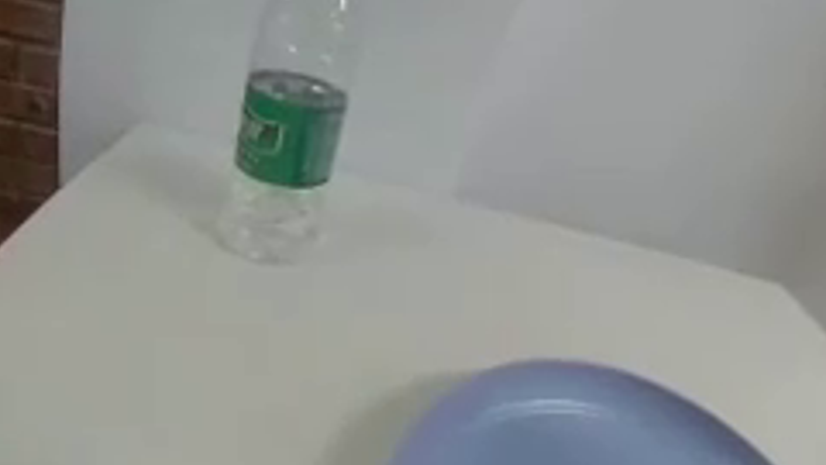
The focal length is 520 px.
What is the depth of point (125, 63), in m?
0.40
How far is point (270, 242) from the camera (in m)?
0.33
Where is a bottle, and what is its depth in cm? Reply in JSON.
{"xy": [308, 29], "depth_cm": 26.7}
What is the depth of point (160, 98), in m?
0.43
